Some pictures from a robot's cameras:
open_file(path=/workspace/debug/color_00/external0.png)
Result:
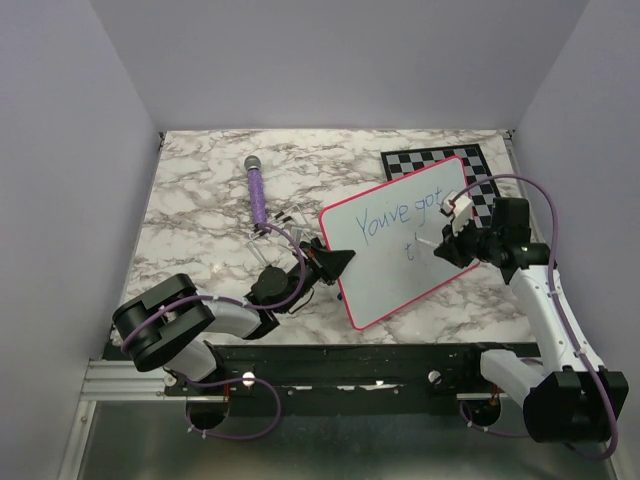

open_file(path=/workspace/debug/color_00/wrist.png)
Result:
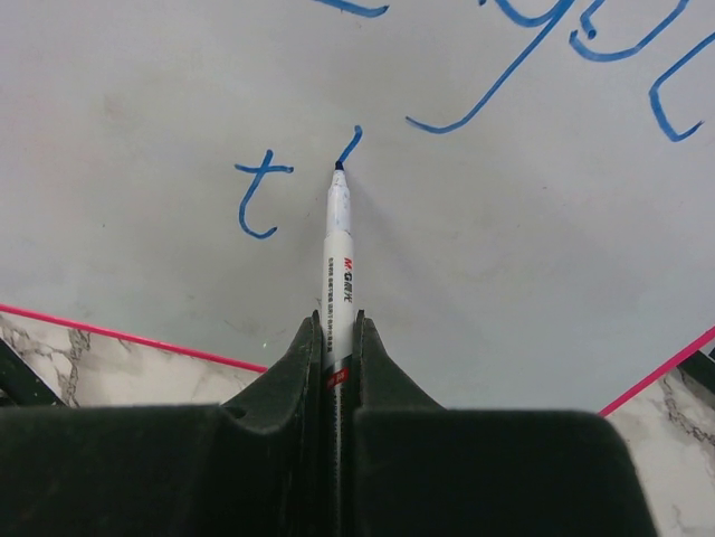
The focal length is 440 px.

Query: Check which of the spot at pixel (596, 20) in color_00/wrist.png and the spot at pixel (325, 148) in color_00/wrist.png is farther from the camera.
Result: the spot at pixel (325, 148) in color_00/wrist.png
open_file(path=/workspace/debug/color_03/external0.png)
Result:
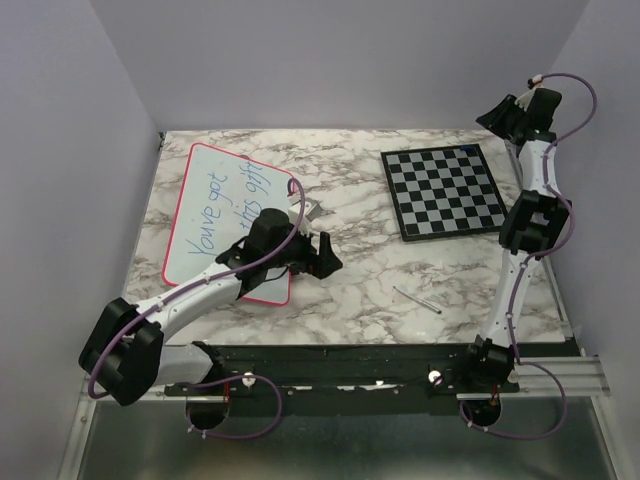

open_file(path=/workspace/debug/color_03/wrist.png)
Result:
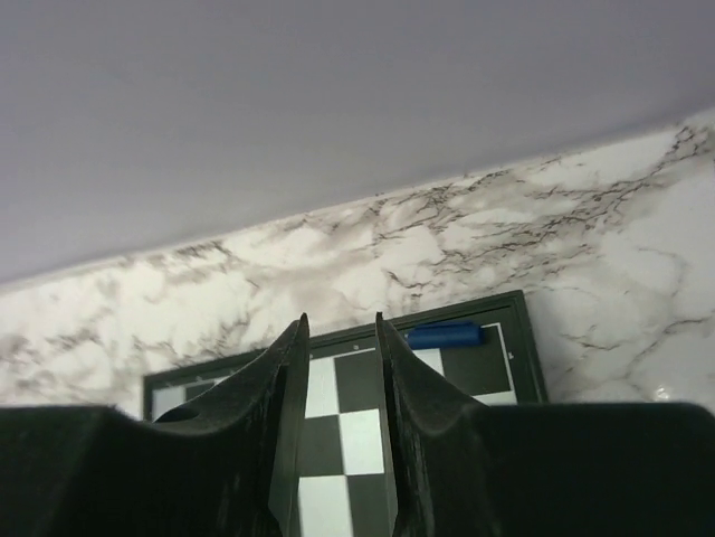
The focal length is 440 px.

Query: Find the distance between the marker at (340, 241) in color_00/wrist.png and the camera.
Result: 14.1 cm
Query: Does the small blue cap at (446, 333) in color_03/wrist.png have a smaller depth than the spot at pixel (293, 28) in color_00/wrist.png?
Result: no
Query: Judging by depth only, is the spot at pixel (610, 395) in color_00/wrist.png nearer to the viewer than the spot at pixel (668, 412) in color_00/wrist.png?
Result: yes
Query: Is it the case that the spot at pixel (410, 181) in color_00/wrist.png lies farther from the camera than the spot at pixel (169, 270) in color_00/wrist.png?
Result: no
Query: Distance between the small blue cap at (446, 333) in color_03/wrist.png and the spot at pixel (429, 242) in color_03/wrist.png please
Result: 7.2 cm
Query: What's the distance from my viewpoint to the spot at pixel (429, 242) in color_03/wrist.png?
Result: 28.8 cm
